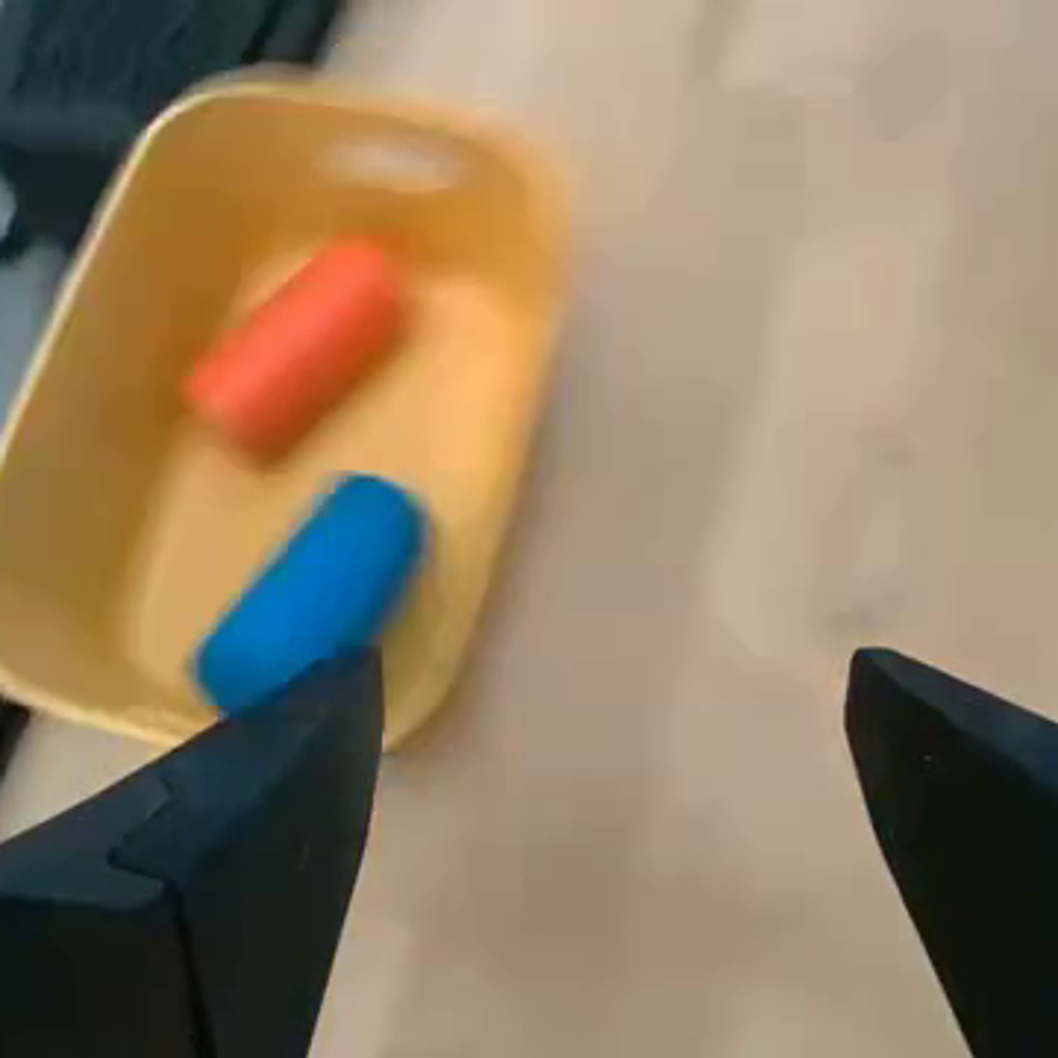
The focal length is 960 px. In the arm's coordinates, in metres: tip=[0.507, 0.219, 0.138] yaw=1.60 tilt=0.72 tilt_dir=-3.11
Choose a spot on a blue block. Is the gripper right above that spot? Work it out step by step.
Blue block: pixel (318, 606)
Spot straight below the gripper: (577, 810)
Offset right in the image: about -0.055 m
Offset up in the image: about 0.037 m
Image right, in the arm's axes = (cos(yaw), sin(yaw)) = (cos(1.60), sin(1.60)) = (-0.029, 1.000)
Image up, in the arm's axes = (-sin(yaw), cos(yaw)) = (-1.000, -0.029)
Move = offset right * image right + offset up * image up = -0.055 * (-0.029, 1.000) + 0.037 * (-1.000, -0.029) = (-0.035, -0.056) m
Target = tip + move = (0.507, 0.219) + (-0.035, -0.056) = (0.472, 0.163) m
Distance to move = sqrt((-0.035)^2 + (-0.056)^2) = 0.066 m
Lined up (within 0.02 m)? 0.066 >= 0.02, so no
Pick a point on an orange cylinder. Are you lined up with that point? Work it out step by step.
Orange cylinder: pixel (298, 354)
Spot straight below the gripper: (577, 810)
Offset right in the image: about -0.068 m
Offset up in the image: about 0.106 m
Image right, in the arm's axes = (cos(yaw), sin(yaw)) = (cos(1.60), sin(1.60)) = (-0.029, 1.000)
Image up, in the arm's axes = (-sin(yaw), cos(yaw)) = (-1.000, -0.029)
Move = offset right * image right + offset up * image up = -0.068 * (-0.029, 1.000) + 0.106 * (-1.000, -0.029) = (-0.104, -0.071) m
Target = tip + move = (0.507, 0.219) + (-0.104, -0.071) = (0.403, 0.148) m
Distance to move = sqrt((-0.104)^2 + (-0.071)^2) = 0.126 m
Lined up (within 0.02 m)? 0.126 >= 0.02, so no
